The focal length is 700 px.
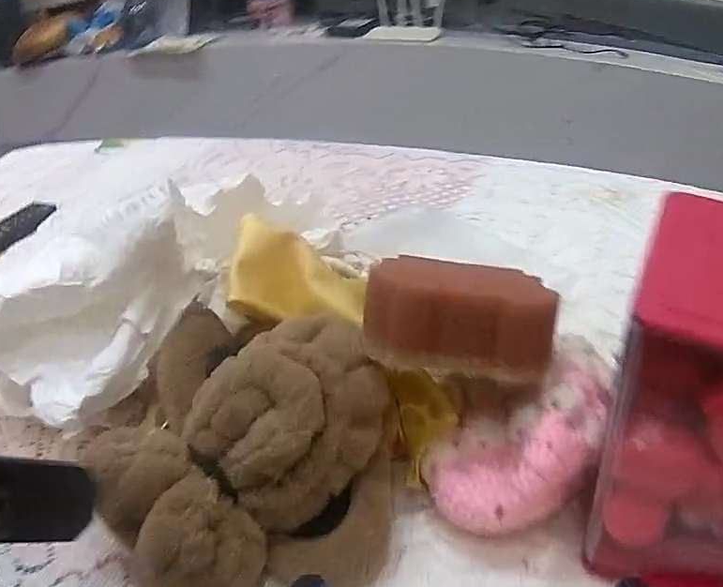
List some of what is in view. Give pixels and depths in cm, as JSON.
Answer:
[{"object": "brown sponge", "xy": [459, 322], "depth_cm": 24.8}, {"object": "brown plush toy", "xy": [259, 439], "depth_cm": 24.1}, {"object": "yellow cloth", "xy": [287, 280], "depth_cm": 30.5}, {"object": "crumpled white cloth", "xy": [63, 318], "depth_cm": 29.7}]

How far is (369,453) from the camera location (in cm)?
26.0

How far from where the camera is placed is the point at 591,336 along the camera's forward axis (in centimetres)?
37.6

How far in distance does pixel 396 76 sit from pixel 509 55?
0.968 feet

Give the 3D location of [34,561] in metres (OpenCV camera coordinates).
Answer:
(-0.144, 0.106, 0.263)

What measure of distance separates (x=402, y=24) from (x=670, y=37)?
724 millimetres

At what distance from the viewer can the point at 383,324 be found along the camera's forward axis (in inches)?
10.32

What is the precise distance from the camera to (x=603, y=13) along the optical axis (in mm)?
1728

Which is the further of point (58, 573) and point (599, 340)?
point (599, 340)

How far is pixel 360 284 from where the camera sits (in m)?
0.324

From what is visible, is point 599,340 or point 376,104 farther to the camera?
point 376,104

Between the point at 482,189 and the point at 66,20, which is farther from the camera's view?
the point at 66,20

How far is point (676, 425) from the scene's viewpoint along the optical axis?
0.676 feet

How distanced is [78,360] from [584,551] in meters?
0.229

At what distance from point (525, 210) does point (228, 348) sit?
0.308 m

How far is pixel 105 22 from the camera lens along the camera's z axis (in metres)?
2.114

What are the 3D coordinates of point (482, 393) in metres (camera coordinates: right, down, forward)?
(0.051, 0.042, 0.291)

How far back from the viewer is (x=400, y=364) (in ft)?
0.847
